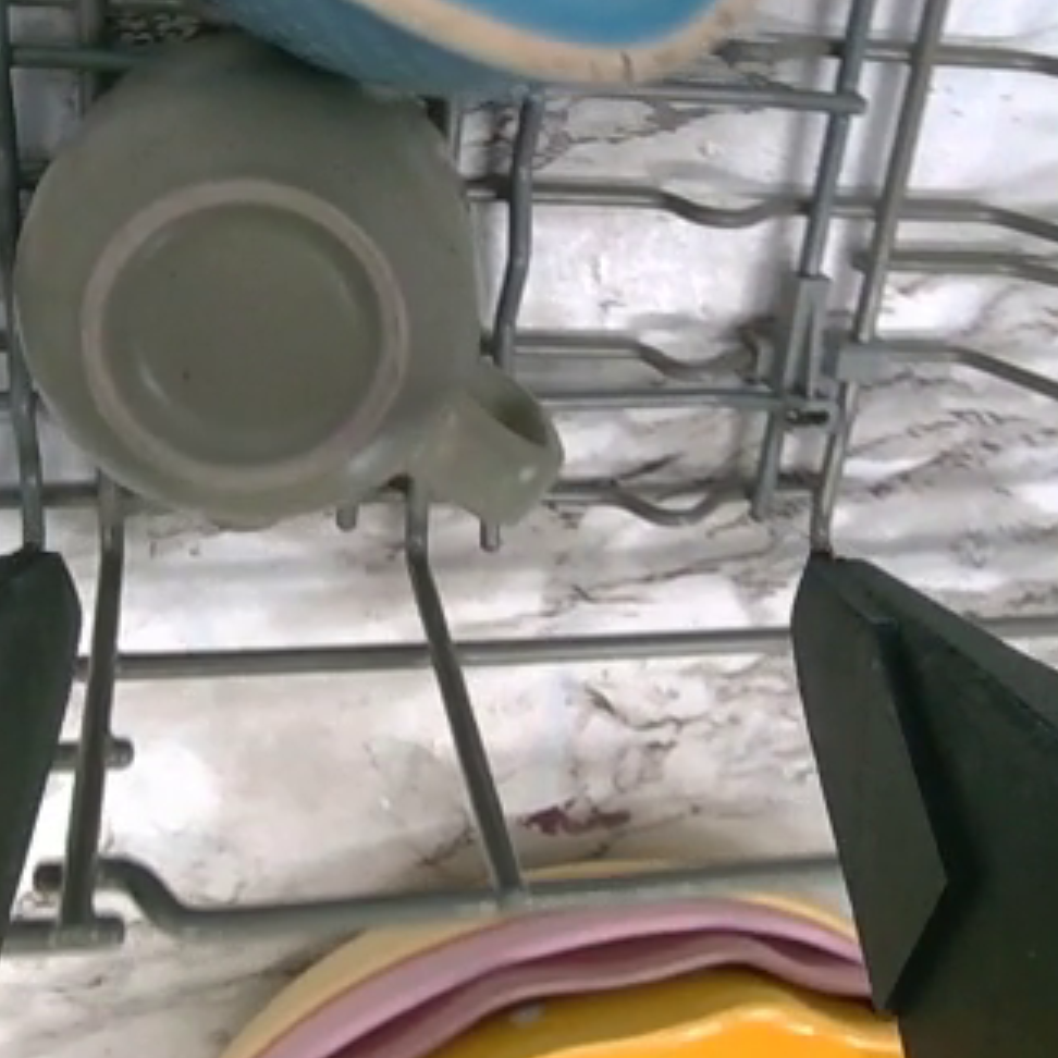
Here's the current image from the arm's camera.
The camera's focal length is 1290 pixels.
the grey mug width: 6 cm.
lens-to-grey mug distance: 15 cm.
